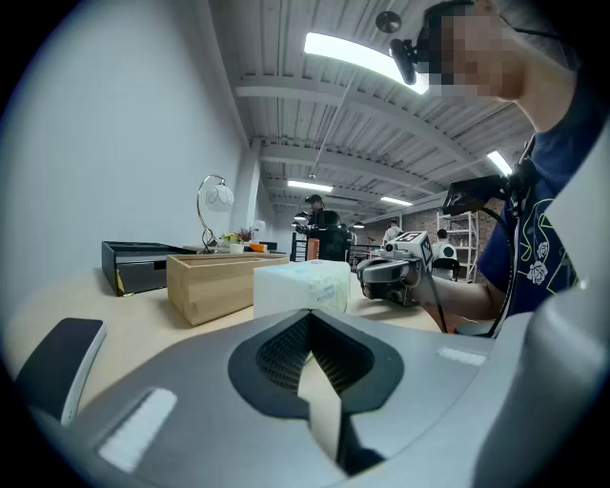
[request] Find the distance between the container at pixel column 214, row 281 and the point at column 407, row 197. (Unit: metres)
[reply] Best guess: 5.11 m.
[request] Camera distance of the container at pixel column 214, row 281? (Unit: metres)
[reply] I'd say 0.19 m.
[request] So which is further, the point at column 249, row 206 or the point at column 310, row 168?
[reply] The point at column 310, row 168.
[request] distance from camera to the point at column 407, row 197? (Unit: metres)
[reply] The depth is 3.82 m.
